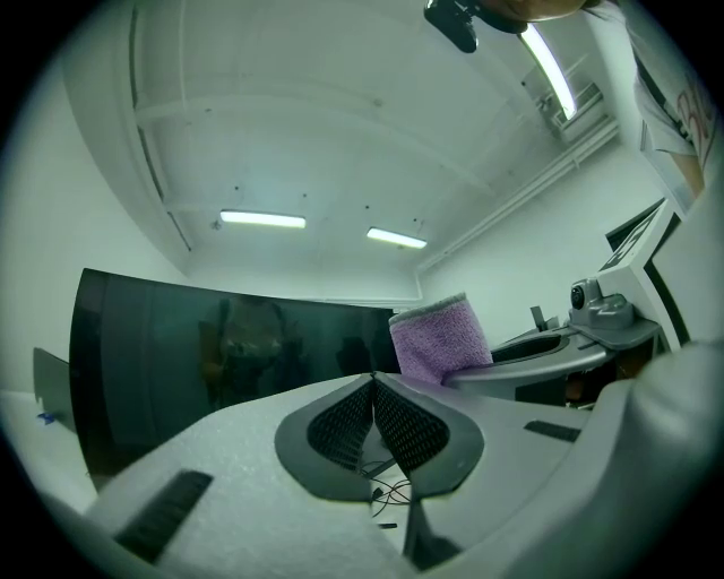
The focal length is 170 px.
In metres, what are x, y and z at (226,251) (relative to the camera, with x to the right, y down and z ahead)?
(-2.942, -0.764, 2.913)

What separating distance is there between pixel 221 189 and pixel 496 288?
16.173ft

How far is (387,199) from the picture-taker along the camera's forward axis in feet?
9.059

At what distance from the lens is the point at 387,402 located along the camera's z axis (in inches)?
3.40

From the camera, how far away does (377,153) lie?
1.992 meters

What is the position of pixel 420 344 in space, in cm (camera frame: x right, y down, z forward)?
(3.7, 4.0, 11.6)

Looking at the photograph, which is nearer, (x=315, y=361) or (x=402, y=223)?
(x=315, y=361)

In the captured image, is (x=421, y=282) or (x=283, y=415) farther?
(x=421, y=282)

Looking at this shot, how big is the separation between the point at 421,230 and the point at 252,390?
387.6 cm

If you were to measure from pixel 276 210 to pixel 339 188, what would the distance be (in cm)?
117.3

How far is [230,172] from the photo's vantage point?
178.0cm

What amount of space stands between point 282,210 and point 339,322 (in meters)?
3.064

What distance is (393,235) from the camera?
109.70 inches

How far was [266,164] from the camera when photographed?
1.859 meters

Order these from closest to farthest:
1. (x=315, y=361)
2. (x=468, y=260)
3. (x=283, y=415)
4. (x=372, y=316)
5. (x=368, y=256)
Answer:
(x=283, y=415) → (x=315, y=361) → (x=372, y=316) → (x=468, y=260) → (x=368, y=256)

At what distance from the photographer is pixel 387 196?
2694mm

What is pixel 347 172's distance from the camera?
7.297 ft

